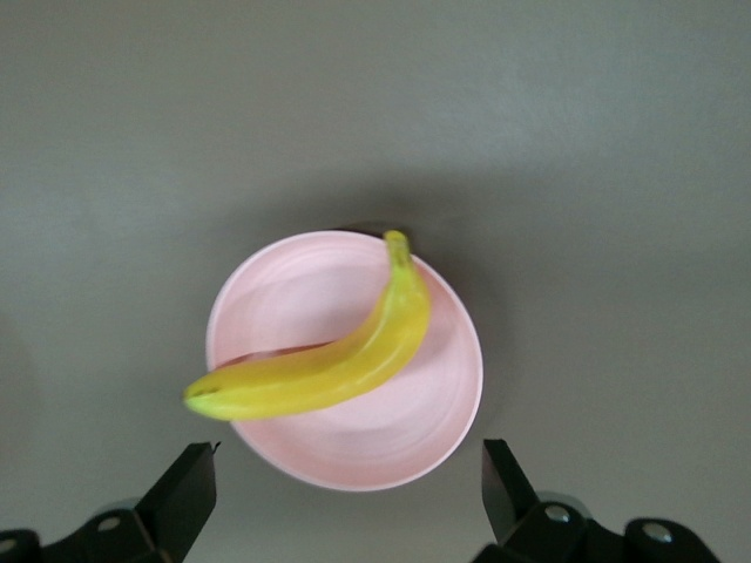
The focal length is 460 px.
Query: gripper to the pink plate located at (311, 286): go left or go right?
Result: left
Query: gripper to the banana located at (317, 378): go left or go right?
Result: left
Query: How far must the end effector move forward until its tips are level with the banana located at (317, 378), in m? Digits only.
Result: 0.130
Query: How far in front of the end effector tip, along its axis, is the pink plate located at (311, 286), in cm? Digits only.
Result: 17.3
